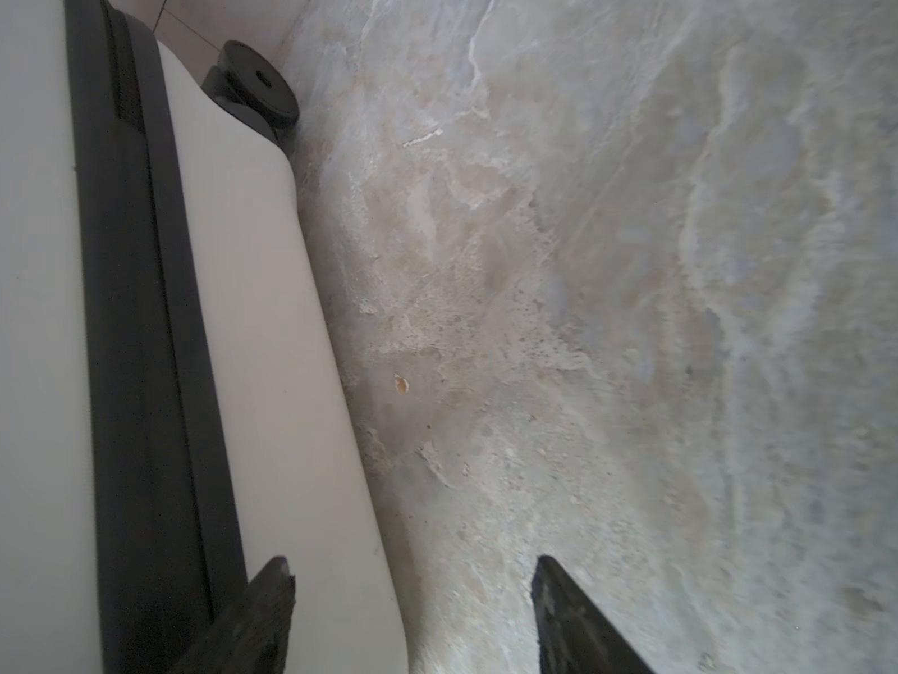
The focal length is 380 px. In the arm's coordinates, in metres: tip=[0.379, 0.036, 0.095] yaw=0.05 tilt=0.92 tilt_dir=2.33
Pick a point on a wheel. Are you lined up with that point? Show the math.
Wheel: at (256, 82)
Where the gripper would land, going straight down: (527, 523)
Error right in the image ~ -0.156 m
Error up in the image ~ 0.261 m
Image right, in the arm's axes = (cos(yaw), sin(yaw)) = (cos(0.05), sin(0.05)) = (0.999, 0.050)
Image up, in the arm's axes = (-sin(yaw), cos(yaw)) = (-0.050, 0.999)
Move = error right * image right + error up * image up = -0.156 * (0.999, 0.050) + 0.261 * (-0.050, 0.999) = (-0.169, 0.253) m
New position = tip + move = (0.379, 0.036) + (-0.169, 0.253) = (0.210, 0.289) m
Distance to move = sqrt((-0.169)**2 + 0.253**2) = 0.304 m
Lined up (within 0.02 m)? 0.304 >= 0.02, so no
